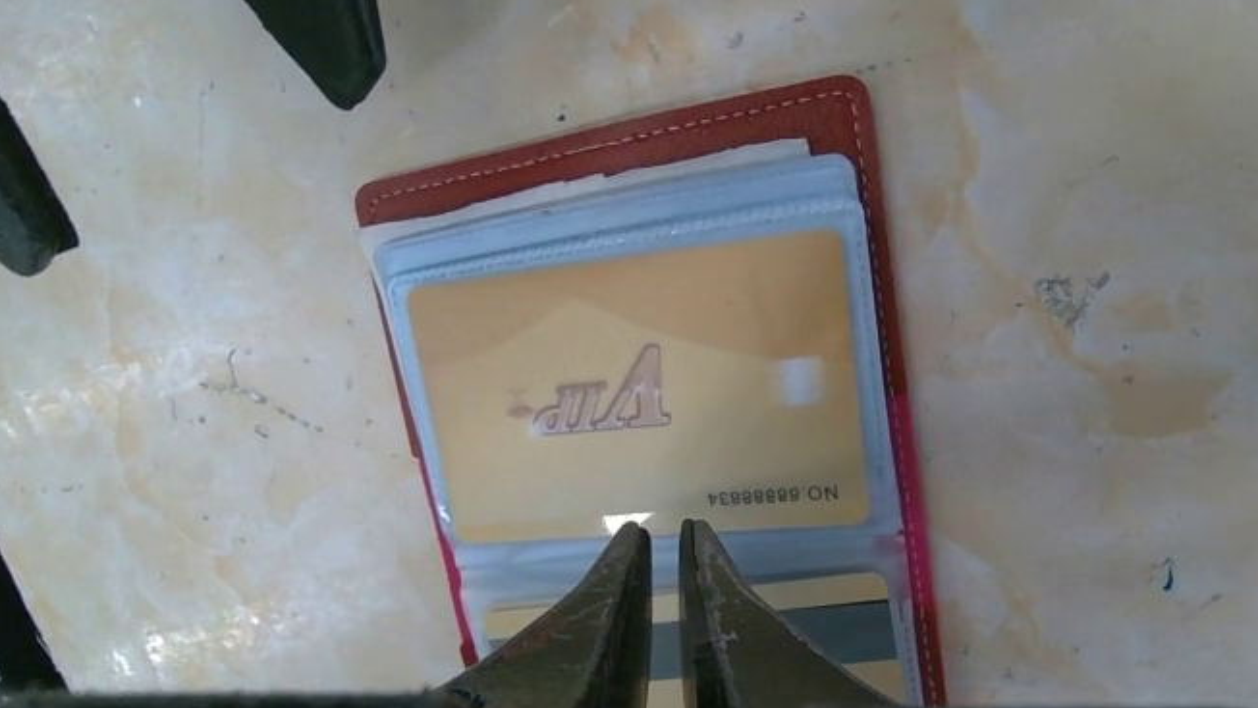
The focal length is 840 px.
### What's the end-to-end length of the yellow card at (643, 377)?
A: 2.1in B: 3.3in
B

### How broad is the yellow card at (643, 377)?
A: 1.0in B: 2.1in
B

